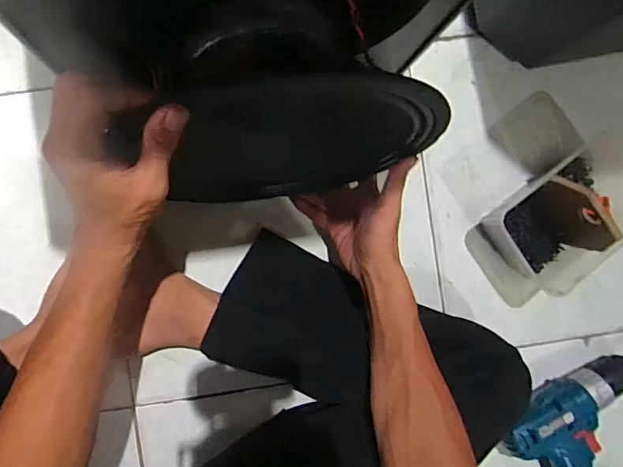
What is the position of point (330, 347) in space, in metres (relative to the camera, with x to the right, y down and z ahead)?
(0.020, 0.134, 0.549)

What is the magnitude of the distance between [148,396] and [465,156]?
496mm

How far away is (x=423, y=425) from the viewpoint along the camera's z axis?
17.27 inches

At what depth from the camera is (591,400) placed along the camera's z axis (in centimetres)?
58.3

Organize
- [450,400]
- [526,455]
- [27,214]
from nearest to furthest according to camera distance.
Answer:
[450,400]
[27,214]
[526,455]

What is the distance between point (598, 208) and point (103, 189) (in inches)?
19.04

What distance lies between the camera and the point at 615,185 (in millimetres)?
620

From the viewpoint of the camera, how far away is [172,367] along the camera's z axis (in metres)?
0.546

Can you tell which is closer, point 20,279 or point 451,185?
point 20,279

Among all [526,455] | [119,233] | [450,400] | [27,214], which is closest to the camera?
[119,233]

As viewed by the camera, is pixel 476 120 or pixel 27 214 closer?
pixel 27 214

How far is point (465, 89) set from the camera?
61.5cm

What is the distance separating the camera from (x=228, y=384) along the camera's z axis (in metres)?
0.555

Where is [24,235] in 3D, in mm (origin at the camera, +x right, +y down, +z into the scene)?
(-345, 3, 518)

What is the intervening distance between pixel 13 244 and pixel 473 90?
1.976ft

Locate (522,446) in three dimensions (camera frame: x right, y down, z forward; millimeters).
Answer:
(242, 248, 570)

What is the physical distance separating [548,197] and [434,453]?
0.318 m

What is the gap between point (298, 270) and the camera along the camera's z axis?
0.571 m

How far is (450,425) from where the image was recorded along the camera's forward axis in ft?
1.453

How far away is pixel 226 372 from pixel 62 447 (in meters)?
0.259

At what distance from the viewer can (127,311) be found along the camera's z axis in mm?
533

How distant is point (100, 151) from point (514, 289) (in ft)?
1.744

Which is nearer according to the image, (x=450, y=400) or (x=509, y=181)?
(x=450, y=400)
